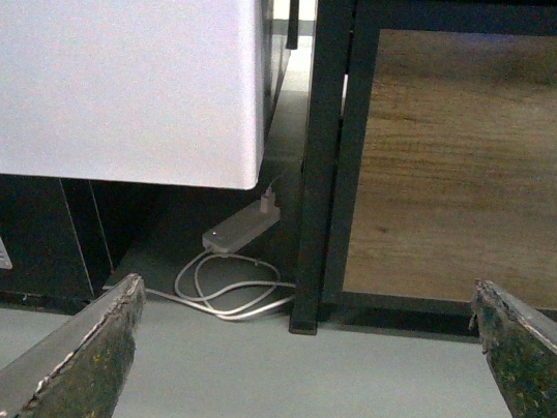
> Verify: point x=353, y=128 has smaller depth from the camera than point x=91, y=353. Return a boolean.
False
> camera to point x=89, y=246 longer than camera to point x=112, y=348? Return a boolean.
True
> Find which of point x=362, y=246 and point x=81, y=349 lies farther from the camera.
point x=362, y=246
